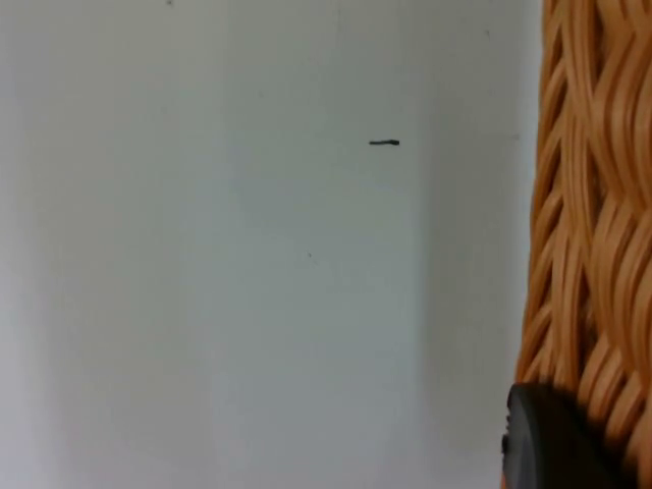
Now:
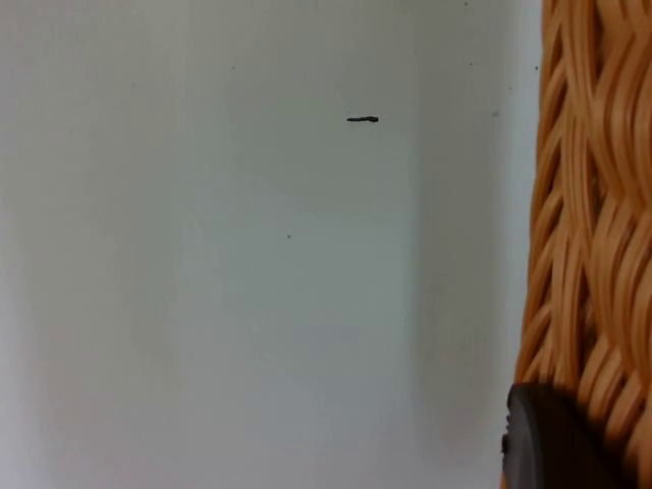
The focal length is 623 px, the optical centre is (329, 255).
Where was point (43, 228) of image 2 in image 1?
[73, 249]
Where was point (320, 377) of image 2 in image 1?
[339, 396]
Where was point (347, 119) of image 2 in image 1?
[369, 143]
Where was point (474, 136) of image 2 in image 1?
[493, 158]
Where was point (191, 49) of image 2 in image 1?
[218, 76]
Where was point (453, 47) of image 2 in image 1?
[473, 72]
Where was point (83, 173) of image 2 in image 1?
[112, 196]
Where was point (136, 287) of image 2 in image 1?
[161, 306]
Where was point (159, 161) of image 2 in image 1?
[186, 184]
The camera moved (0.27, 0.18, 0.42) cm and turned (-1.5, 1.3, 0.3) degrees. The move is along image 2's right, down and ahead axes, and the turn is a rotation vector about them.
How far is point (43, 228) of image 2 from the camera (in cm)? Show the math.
Match in image 1: (73, 249)
Lens distortion: small
Without the rotation = (73, 249) rotated by (1.5, -1.3, -0.3) degrees = (56, 234)
Disparity in x = 56 - 43 = 13 px
Pixels from centre = 56 - 329 = -273 px
Depth = (focal length × move right - pixels from centre × move ahead) / disparity = (623 × 0.27 - (-273) × 0.42) / 13 = (168.21 - (-114.66)) / 13 = 282.87 / 13 = 21.8 cm
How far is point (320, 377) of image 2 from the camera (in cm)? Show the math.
Match in image 1: (339, 396)
Lens distortion: small
Without the rotation = (339, 396) rotated by (1.5, -1.3, -0.3) degrees = (326, 379)
Disparity in x = 326 - 320 = 6 px, too small to triangulate
Depth ≈ 28.1 cm
